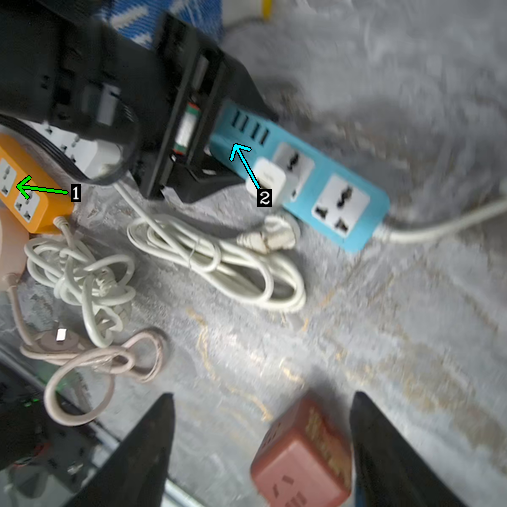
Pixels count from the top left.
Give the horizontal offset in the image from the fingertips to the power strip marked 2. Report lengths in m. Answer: left by 0.029 m
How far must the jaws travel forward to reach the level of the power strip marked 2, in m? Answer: ~0.191 m
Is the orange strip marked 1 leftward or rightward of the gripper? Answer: left
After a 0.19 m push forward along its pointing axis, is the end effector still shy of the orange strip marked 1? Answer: yes
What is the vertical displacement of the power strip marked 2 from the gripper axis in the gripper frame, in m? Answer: up by 0.054 m
